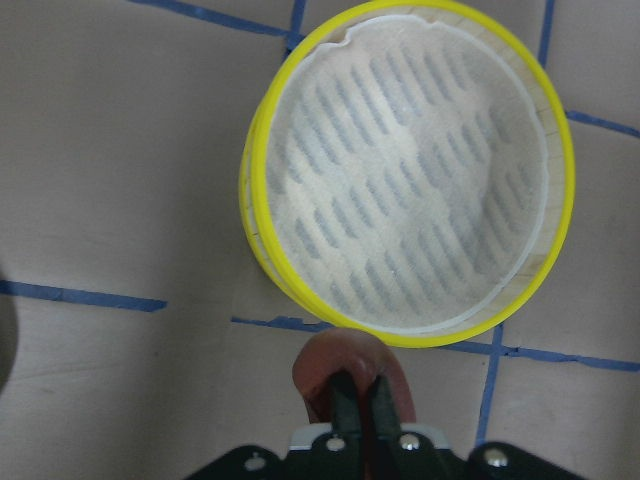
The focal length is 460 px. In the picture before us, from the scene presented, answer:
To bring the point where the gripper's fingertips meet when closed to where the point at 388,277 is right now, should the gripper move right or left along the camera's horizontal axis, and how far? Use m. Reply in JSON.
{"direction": "right", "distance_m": 0.033}

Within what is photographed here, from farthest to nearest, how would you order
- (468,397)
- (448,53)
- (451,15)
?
(468,397)
(448,53)
(451,15)

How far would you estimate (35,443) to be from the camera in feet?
1.145

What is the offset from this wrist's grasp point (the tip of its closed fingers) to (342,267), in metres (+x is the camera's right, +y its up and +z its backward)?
(0.001, 0.040, -0.153)

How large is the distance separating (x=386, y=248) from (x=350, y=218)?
3.3cm

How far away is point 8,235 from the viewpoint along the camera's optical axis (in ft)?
1.134

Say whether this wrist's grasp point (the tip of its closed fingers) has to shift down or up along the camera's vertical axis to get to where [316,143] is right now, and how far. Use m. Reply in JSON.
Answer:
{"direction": "up", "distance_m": 0.123}

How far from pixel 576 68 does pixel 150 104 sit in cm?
40.5

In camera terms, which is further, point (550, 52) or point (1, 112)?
point (550, 52)

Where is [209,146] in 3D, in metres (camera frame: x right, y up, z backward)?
(-0.092, 0.078, -0.379)

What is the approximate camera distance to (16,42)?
1.138ft

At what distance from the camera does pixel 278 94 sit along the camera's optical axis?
0.270 m

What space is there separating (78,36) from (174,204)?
147 millimetres

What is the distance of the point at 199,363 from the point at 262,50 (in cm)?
26.4

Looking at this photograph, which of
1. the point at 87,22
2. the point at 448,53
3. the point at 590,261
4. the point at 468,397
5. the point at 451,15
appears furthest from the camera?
the point at 590,261

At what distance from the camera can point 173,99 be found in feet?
1.221

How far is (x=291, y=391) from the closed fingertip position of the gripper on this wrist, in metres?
0.248

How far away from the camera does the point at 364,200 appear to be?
32.0cm

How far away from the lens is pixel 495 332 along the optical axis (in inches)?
17.35

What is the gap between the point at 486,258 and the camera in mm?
341

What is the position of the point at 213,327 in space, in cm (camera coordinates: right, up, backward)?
(-8.9, -7.0, -38.0)

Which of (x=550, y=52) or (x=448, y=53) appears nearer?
(x=448, y=53)

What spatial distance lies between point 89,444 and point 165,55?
31.1 cm

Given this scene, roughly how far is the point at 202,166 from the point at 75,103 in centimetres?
10.5

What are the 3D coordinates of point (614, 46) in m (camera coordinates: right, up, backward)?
(0.298, 0.200, -0.471)

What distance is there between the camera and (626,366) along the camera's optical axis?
47.6 cm

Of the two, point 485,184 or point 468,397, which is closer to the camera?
point 485,184
